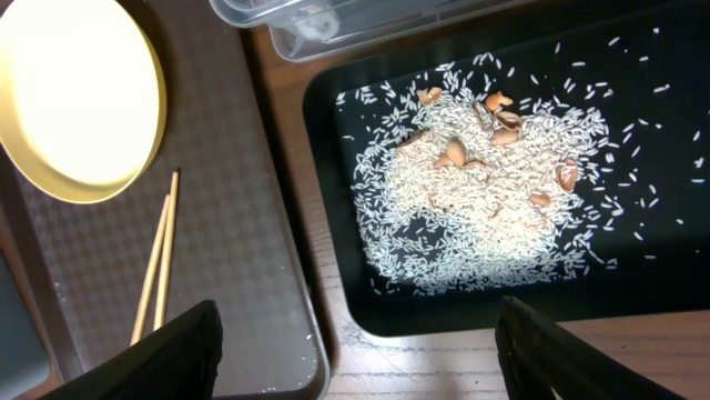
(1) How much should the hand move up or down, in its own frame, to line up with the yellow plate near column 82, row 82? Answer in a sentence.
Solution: In the gripper's frame, the vertical correction needed to align with the yellow plate near column 82, row 82 is 3.2 cm up.
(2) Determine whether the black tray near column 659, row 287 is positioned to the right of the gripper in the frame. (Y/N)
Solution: Y.
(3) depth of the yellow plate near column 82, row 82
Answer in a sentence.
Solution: The camera sees the yellow plate near column 82, row 82 at a depth of 32.2 cm.
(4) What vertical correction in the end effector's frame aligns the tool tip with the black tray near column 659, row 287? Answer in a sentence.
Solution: The gripper's vertical error to the black tray near column 659, row 287, expressed in its own frame, is 7.7 cm down.
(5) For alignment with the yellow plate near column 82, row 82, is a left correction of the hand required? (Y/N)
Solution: Y.
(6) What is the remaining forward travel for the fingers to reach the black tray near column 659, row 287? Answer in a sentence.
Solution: The black tray near column 659, row 287 lies ahead of the gripper tips, along the gripper axis, by 11.6 cm.
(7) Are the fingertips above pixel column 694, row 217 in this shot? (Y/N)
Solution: N.
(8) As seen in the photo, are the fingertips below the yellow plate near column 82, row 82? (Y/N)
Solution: Y.
